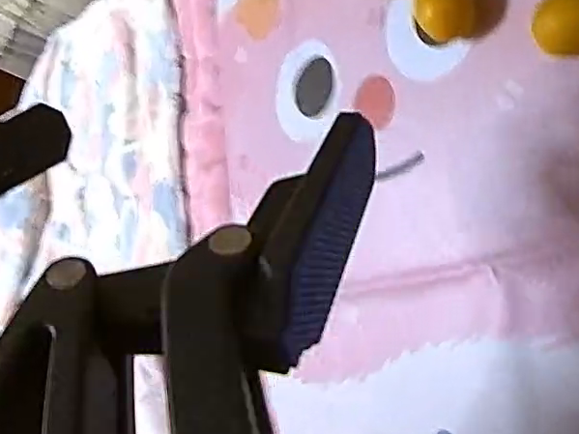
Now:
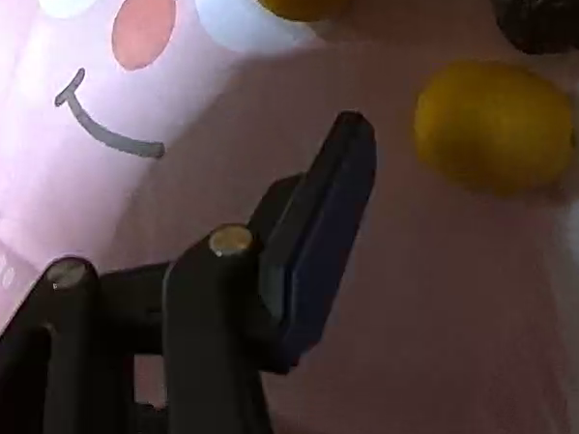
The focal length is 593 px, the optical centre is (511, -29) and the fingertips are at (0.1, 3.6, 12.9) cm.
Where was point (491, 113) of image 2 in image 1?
[566, 19]
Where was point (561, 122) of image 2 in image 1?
out of view
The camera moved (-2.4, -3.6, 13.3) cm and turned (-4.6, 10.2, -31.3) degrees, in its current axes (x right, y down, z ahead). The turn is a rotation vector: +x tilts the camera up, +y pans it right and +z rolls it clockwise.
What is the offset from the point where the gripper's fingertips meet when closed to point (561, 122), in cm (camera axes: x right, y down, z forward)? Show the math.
Match in image 1: out of view, so can't triangulate
Depth ≈ 12.7 cm
Right of the camera = (x - centre x) * depth / focal length = (561 - 511) * 12.7 / 593 = 1.1 cm
Down from the camera = (y - centre y) * depth / focal length = (122 - (-29)) * 12.7 / 593 = 3.2 cm
From the fingertips = (right, down, depth) - fingertips = (1.1, 3.2, 12.7) - (0.1, 3.6, 12.9) = (1.0, -0.4, -0.2) cm
Would closing now pinch that exact spot? yes
